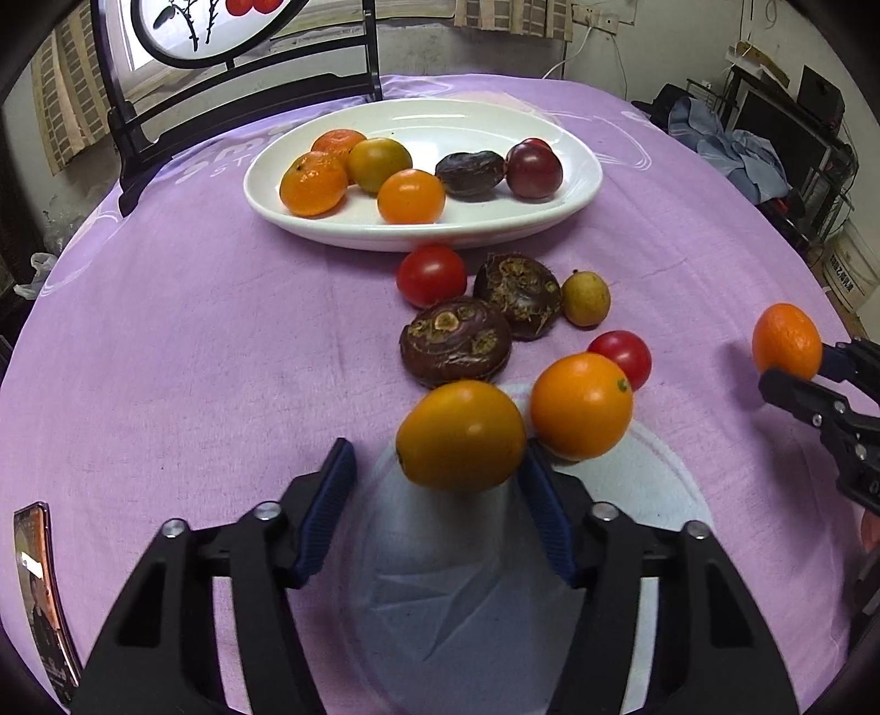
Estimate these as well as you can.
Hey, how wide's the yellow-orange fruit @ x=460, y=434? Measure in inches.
1.6 inches

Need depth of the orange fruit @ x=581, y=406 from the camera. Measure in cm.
9.7 centimeters

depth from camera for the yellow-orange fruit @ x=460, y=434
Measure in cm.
9.5 centimeters

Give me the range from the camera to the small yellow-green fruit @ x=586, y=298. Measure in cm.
14.1 centimeters

